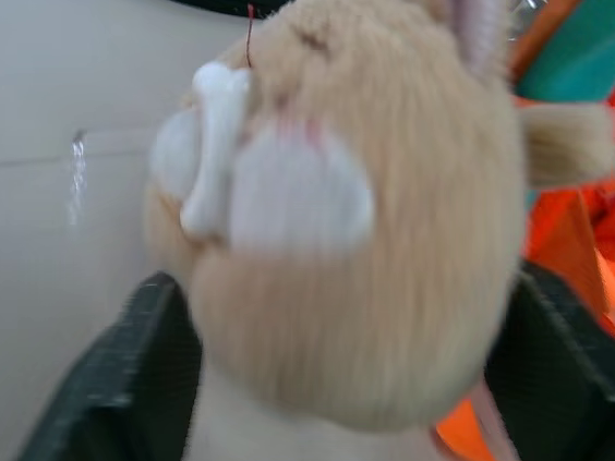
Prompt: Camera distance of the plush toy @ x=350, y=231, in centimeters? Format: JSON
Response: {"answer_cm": 6.1}

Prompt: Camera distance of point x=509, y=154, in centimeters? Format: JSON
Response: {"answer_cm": 6.7}

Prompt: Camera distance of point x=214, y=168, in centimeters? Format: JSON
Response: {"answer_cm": 7.1}

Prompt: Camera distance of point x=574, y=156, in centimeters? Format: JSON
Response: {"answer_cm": 8.1}

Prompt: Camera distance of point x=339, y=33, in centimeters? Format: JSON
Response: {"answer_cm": 7.2}

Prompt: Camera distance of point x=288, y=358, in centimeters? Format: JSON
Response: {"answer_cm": 6.0}

